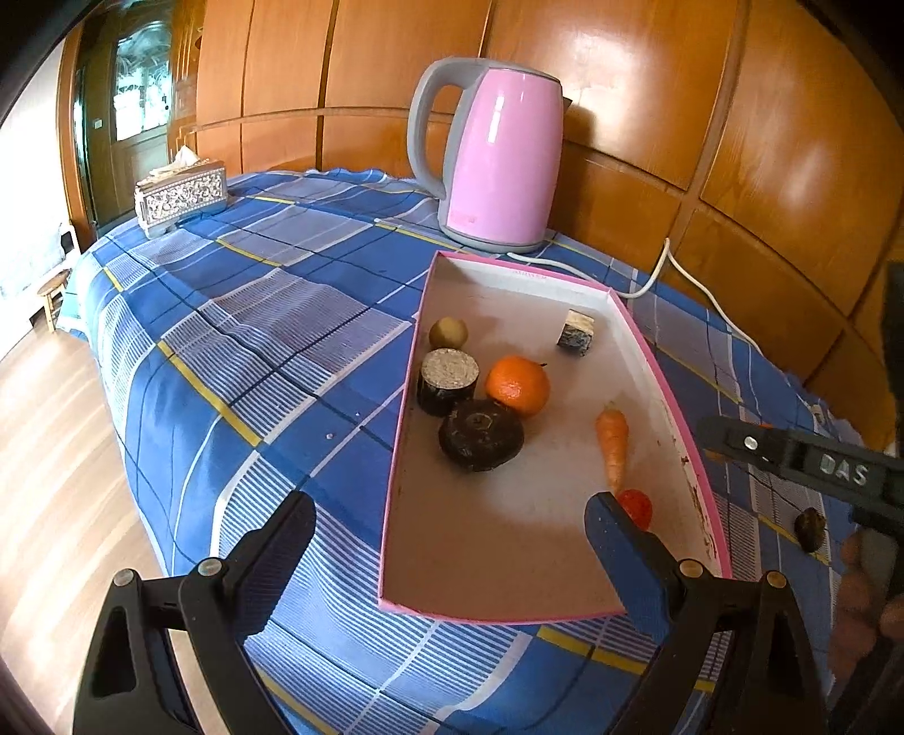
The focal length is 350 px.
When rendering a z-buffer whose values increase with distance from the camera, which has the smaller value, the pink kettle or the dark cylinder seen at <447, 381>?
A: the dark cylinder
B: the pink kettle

A

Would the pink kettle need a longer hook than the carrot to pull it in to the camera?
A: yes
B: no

A

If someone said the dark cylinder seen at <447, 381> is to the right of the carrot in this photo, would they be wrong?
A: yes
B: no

A

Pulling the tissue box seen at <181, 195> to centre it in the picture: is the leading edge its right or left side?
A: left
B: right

B

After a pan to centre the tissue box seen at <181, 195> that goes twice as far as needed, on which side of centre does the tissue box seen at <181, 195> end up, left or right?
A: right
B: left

A

